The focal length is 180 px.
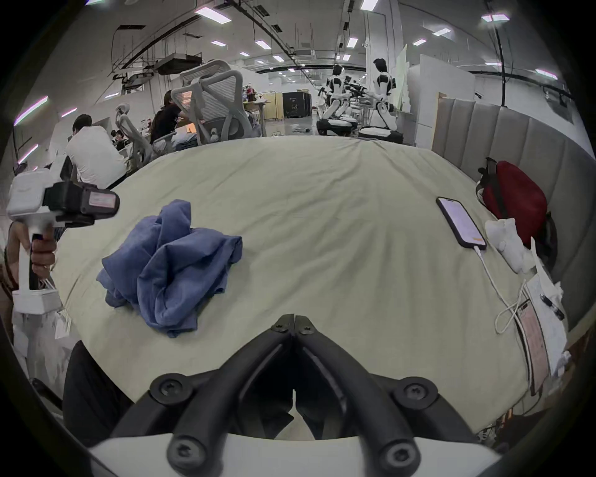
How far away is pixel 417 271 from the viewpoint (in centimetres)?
19.8

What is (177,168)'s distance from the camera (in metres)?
0.618

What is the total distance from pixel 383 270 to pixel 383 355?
10.6cm

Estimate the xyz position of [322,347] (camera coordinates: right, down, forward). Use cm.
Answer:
(1.0, 4.7, 6.7)

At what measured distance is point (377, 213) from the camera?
0.294m

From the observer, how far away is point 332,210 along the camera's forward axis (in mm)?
305

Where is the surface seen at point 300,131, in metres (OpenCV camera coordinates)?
(0.059, -2.463, 3.599)

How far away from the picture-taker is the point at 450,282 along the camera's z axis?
0.584 ft

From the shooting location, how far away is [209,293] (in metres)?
0.187

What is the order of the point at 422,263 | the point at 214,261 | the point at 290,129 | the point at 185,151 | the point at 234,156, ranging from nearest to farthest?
the point at 214,261 < the point at 422,263 < the point at 234,156 < the point at 185,151 < the point at 290,129

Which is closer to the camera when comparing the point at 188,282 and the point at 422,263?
the point at 188,282

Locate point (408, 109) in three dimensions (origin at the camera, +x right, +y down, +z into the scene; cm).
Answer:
(191.2, -222.4, 211.0)

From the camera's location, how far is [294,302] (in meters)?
0.181

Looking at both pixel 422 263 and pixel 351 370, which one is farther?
pixel 422 263

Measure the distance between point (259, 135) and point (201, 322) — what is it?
144.1 centimetres

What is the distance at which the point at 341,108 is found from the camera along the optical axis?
9.502ft

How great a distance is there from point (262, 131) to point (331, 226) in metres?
1.393

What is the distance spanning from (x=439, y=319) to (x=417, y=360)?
0.192 feet

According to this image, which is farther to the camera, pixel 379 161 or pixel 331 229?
pixel 379 161

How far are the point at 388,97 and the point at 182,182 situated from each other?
307.3 cm

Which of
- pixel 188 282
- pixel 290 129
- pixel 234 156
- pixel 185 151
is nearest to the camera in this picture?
pixel 188 282

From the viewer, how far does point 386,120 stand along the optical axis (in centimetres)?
210.4

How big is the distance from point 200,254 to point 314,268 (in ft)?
0.443
